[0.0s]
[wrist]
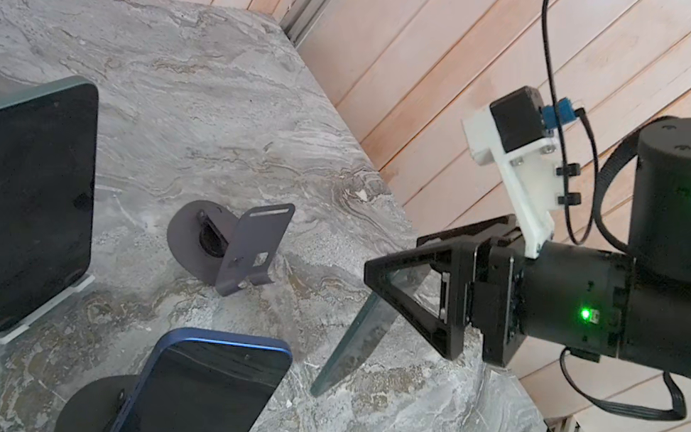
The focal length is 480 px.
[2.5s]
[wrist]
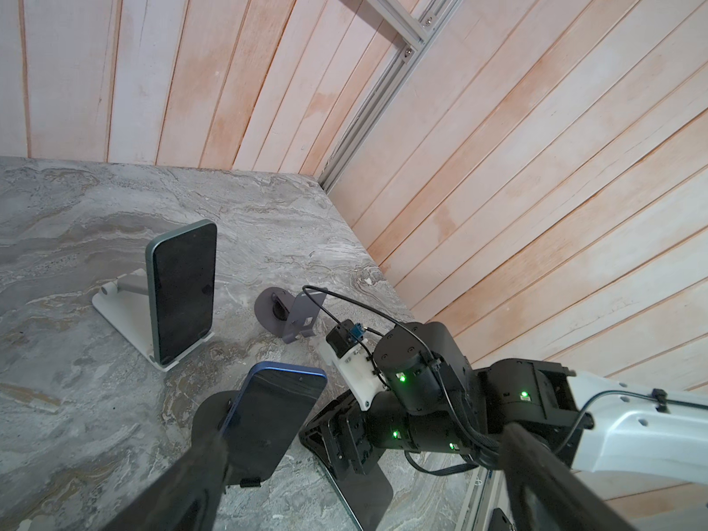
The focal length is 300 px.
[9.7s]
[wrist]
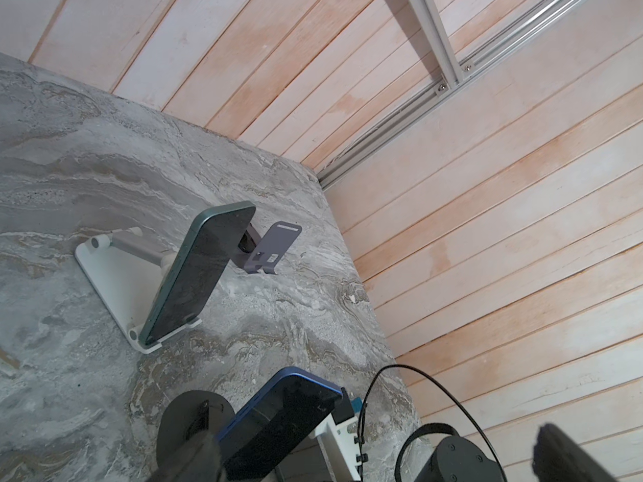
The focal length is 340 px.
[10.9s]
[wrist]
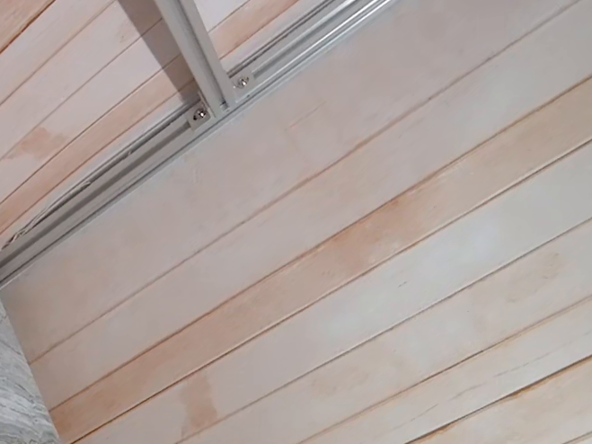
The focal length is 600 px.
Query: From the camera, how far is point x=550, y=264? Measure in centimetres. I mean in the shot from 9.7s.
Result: 62.7
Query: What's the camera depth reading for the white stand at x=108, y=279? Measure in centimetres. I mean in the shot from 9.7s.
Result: 36.0
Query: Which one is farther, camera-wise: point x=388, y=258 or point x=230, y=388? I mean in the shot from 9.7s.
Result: point x=388, y=258
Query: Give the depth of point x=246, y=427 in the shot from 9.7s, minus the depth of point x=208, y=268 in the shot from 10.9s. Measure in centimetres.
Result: -53.0
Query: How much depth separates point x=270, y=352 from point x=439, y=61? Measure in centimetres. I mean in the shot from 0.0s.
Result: 44.3
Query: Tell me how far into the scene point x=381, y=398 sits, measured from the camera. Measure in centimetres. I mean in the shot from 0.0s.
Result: 49.3
